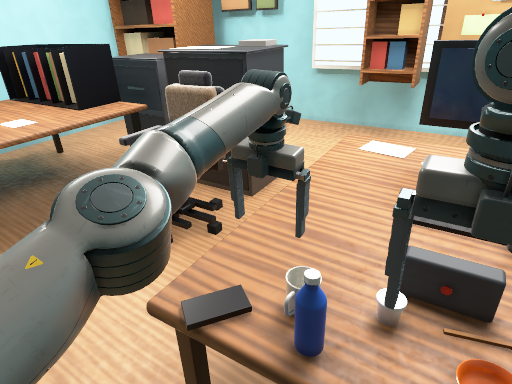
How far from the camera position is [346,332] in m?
0.821

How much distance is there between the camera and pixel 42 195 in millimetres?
3289

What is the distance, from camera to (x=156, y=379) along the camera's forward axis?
1528 millimetres

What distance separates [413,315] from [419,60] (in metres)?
3.741

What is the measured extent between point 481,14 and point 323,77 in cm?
201.7

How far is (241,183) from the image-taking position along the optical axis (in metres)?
0.694

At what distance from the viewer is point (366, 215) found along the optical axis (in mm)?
1309

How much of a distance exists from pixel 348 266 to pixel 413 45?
12.662 ft

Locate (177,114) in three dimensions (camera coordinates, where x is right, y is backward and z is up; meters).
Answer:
(-0.601, -2.612, 0.594)

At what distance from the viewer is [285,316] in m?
0.872

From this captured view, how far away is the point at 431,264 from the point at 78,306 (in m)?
0.818

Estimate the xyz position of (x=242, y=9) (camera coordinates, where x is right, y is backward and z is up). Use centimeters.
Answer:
(-20.7, -523.8, 280.4)

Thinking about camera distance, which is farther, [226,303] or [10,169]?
[10,169]

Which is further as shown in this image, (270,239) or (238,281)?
(270,239)

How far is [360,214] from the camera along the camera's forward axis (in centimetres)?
131.7

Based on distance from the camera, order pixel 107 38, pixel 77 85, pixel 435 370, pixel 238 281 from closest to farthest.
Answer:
pixel 435 370 → pixel 238 281 → pixel 77 85 → pixel 107 38

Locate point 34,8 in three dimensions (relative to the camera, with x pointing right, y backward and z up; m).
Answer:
(-2.894, -4.454, 2.397)

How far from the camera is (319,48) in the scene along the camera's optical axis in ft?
15.982

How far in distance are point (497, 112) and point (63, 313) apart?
0.353 meters

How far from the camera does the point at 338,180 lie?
1604 mm

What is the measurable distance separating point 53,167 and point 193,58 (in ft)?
7.564

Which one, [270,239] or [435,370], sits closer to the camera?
[435,370]

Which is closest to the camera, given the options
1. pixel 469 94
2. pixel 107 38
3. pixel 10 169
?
pixel 469 94
